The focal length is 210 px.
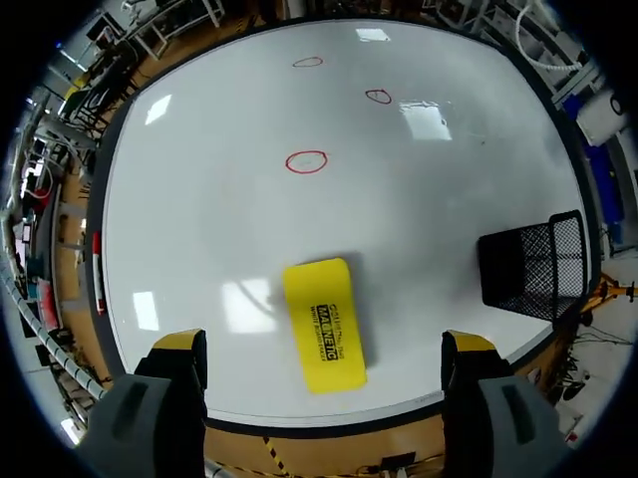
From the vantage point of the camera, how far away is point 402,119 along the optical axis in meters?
0.186

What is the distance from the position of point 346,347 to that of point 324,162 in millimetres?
159

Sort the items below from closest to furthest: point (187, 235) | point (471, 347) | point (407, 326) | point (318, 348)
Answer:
point (471, 347) → point (318, 348) → point (407, 326) → point (187, 235)

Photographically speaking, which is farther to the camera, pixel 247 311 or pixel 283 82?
pixel 283 82

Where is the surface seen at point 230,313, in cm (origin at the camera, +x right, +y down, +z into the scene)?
(-8.9, 6.6, 17.8)

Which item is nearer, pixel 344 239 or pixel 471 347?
pixel 471 347

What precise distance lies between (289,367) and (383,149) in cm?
22.6

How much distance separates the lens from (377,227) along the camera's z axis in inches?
6.98

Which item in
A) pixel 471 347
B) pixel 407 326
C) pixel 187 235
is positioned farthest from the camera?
pixel 187 235

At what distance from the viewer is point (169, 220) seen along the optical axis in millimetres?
191

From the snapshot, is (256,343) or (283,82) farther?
(283,82)

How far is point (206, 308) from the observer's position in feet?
0.590

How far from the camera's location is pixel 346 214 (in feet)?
0.590

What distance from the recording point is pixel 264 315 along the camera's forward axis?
0.176 meters

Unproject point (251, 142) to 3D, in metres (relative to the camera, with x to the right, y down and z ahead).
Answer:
(-0.076, -0.106, 0.193)

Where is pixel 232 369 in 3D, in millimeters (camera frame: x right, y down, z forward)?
(-94, 129, 173)

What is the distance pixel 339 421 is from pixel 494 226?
0.264m

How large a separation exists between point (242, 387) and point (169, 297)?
0.127m

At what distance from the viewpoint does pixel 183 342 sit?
0.225ft

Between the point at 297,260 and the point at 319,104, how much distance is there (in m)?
0.168

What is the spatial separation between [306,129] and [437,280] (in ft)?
0.630

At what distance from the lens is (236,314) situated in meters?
0.178

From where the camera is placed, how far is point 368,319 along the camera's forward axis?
0.559 ft
